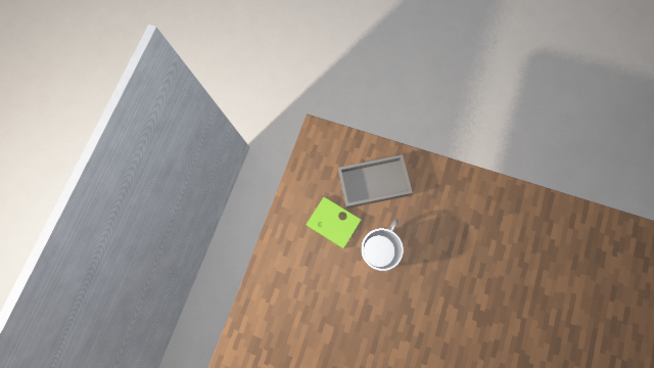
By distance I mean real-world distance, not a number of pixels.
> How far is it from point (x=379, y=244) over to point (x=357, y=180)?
170 millimeters
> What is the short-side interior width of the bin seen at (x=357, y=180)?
87 millimeters
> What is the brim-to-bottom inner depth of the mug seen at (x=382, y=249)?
76 millimeters
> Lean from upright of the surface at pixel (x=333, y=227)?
90 deg
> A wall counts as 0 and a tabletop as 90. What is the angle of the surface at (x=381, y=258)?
90 deg
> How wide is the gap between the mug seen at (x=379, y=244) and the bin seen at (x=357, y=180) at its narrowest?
55 millimeters
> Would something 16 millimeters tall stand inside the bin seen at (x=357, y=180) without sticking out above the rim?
Yes
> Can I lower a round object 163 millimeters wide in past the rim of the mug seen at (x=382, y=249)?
No
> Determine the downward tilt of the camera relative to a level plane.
76 deg
